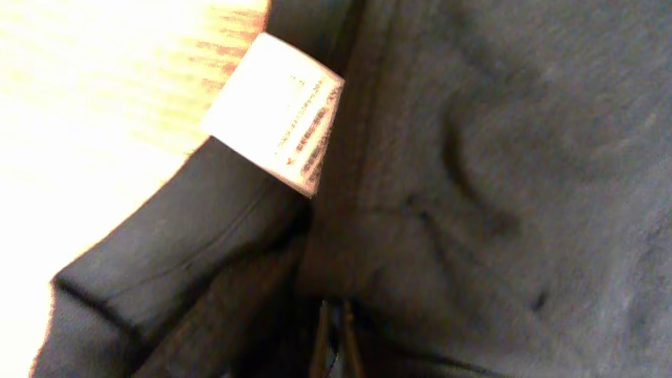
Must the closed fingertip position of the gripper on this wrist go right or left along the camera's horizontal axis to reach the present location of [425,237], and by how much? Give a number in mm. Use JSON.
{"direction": "right", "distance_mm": 25}

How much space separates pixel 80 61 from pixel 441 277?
0.115m

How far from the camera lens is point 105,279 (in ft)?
0.316

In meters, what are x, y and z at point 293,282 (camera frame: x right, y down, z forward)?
(-0.012, 0.025, 0.093)

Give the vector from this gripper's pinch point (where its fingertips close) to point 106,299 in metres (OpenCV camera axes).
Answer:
(-0.066, -0.002, 0.002)

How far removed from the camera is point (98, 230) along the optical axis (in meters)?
0.102

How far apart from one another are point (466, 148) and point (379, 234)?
0.032m

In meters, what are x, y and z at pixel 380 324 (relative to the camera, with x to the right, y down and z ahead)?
(0.012, 0.038, 0.095)

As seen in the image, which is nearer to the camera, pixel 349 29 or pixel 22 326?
pixel 349 29

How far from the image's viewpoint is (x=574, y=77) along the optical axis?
8.5cm

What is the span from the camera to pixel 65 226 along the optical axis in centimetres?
10.3

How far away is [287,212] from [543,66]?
0.075m

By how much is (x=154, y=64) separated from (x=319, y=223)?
6.1 centimetres

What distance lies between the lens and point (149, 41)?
0.089m

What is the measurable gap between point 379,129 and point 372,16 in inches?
1.07

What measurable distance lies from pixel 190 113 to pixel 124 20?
0.095 feet

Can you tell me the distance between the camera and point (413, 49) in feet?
0.276

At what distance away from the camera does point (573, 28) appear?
0.266 ft

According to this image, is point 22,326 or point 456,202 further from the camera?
point 22,326

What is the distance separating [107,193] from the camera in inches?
3.92

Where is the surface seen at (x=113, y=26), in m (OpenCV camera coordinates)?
(-0.059, -0.043, 0.089)

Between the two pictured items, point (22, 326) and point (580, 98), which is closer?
point (580, 98)

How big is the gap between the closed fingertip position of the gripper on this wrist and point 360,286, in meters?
0.011

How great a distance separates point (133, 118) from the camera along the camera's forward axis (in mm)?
94
